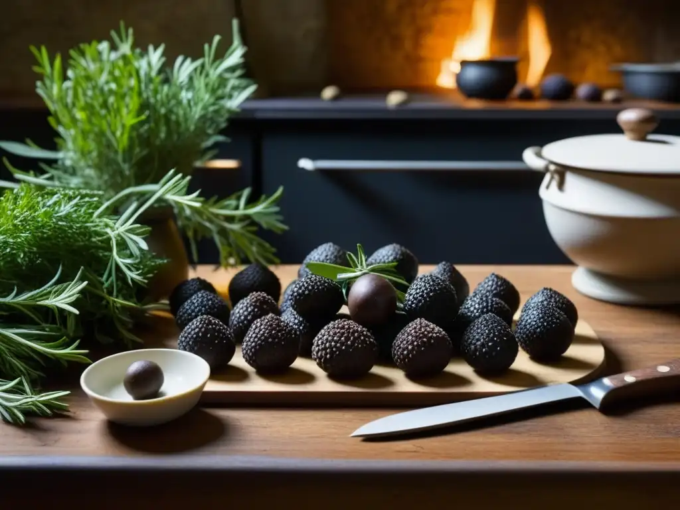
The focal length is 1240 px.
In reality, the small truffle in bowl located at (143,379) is 2.8 centimeters wide.
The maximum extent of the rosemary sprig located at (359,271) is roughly 8.0 centimeters.
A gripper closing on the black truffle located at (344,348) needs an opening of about 4.1 centimeters.
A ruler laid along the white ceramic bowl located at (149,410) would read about 8.4 centimeters.
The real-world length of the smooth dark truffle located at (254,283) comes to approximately 4.1 centimeters.
